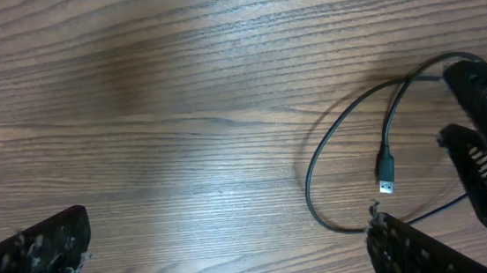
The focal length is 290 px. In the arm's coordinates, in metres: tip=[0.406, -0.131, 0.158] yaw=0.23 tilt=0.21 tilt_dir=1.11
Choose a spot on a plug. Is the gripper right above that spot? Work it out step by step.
Plug: pixel (385, 161)
Spot straight below the gripper: (207, 106)
Gap right in the picture: about 0.174 m
Gap up in the picture: about -0.058 m
Picture right, in the arm's axes = (cos(yaw), sin(yaw)) = (cos(0.23), sin(0.23)) = (0.974, 0.228)
Picture up, in the arm's axes = (-sin(yaw), cos(yaw)) = (-0.228, 0.974)
Move = gap right * picture right + gap up * picture up = 0.174 * (0.974, 0.228) + (-0.058) * (-0.228, 0.974) = (0.183, -0.017) m
Target = tip + move = (0.406, -0.131) + (0.183, -0.017) = (0.589, -0.148) m
Length of the move = sqrt(0.183^2 + (-0.017)^2) = 0.184 m
Lined up (within 0.02 m)? 0.184 >= 0.02, so no
